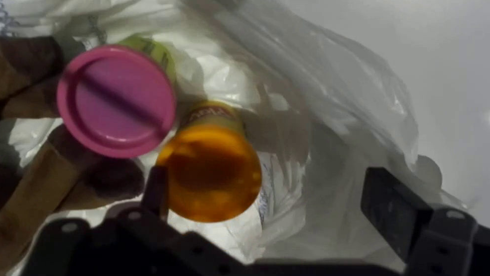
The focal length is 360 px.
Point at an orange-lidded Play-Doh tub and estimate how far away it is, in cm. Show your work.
Pixel: (210, 174)
Endpoints: (195, 119), (224, 221)
Span in pixels = √((224 − 195)² + (221 − 119)²) = 106 px
True span ≈ 5.1 cm
Depth = focal length × true span ÷ span in pixels = 360 × 5.1 ÷ 106 = 17.3 cm
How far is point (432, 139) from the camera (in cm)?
21.4
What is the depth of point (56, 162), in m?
0.201
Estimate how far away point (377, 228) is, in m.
0.146
